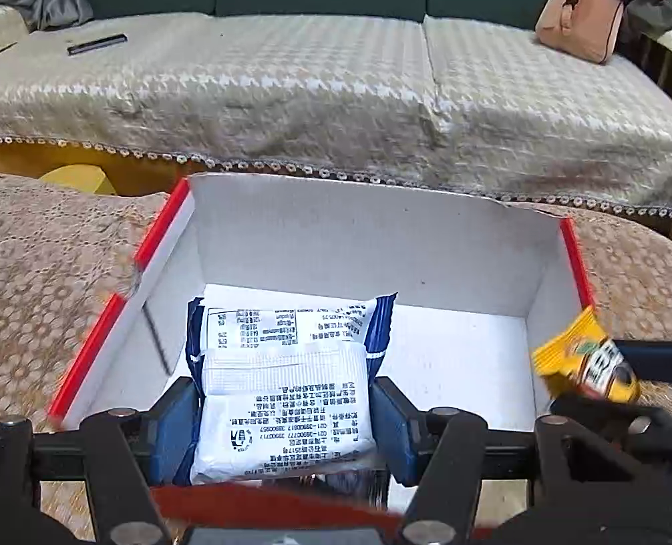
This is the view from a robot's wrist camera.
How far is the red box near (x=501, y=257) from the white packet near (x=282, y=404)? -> about 261 mm
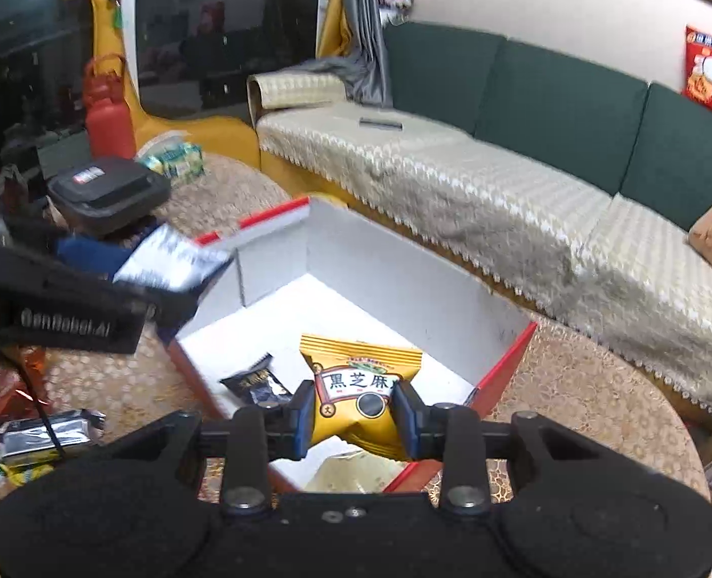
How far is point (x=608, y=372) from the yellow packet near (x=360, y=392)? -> about 388 mm
